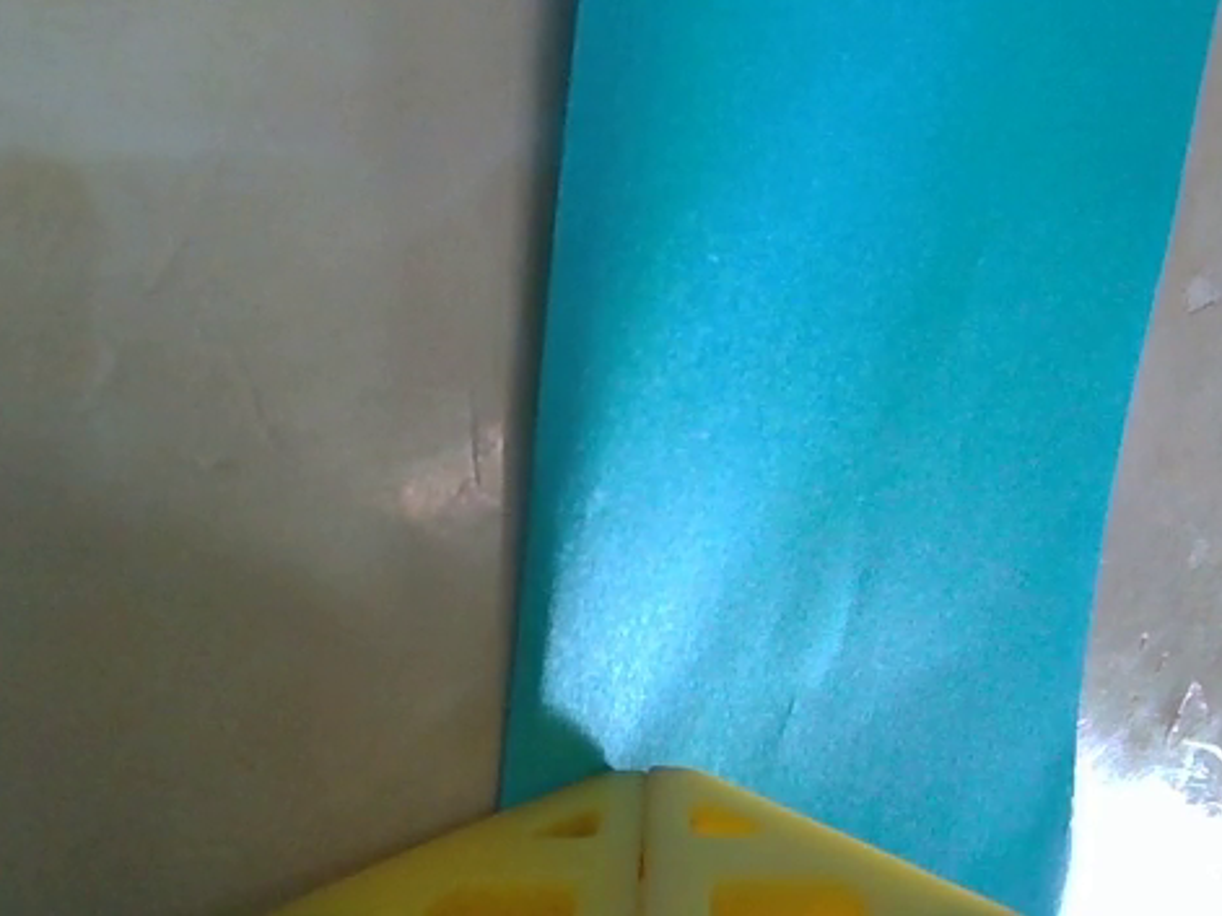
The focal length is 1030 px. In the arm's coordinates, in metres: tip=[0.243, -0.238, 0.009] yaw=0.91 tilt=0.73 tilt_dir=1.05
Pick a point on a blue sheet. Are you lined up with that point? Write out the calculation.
Blue sheet: at (886, 68)
Going straight down, the gripper lands at: (632, 821)
Offset right in the picture ~ 0.027 m
Offset up in the picture ~ 0.066 m
Picture right, in the arm's axes = (cos(yaw), sin(yaw)) = (cos(0.91), sin(0.91)) = (0.614, 0.790)
Picture up, in the arm's axes = (-sin(yaw), cos(yaw)) = (-0.790, 0.614)
Move = offset right * picture right + offset up * picture up = 0.027 * (0.614, 0.790) + 0.066 * (-0.790, 0.614) = (-0.036, 0.062) m
Goal = tip + move = (0.243, -0.238) + (-0.036, 0.062) = (0.207, -0.176) m
Distance to move = sqrt((-0.036)**2 + 0.062**2) = 0.072 m
Lined up (within 0.02 m)? 0.072 >= 0.02, so no
